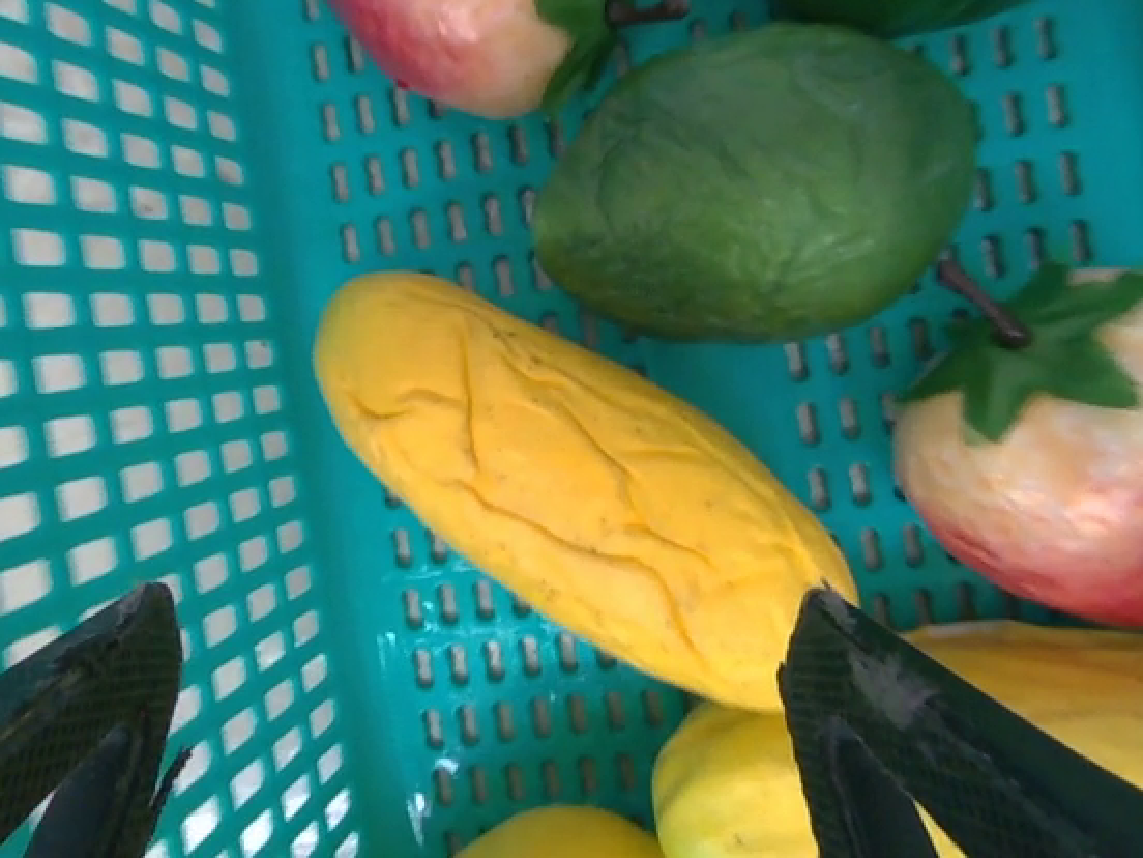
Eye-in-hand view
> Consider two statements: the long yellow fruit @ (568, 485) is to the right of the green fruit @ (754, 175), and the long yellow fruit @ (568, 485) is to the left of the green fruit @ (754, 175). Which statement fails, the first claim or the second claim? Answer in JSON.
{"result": "the first claim"}
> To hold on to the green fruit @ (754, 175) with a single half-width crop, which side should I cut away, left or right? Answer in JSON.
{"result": "left"}
